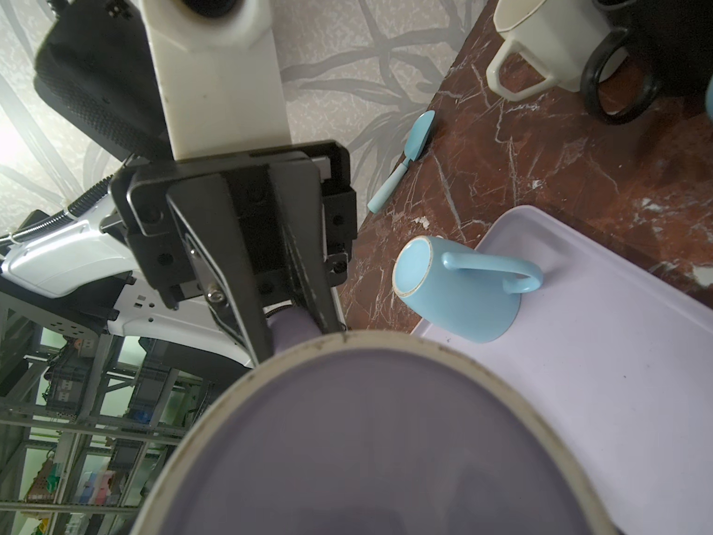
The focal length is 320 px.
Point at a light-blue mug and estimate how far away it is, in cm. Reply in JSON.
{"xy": [463, 288], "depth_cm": 27.7}
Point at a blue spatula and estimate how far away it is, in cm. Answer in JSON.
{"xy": [419, 131], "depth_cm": 57.9}
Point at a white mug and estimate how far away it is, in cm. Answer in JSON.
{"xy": [553, 31], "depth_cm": 26.8}
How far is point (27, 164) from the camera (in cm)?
58.6
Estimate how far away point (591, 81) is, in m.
0.23
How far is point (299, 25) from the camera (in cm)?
57.9
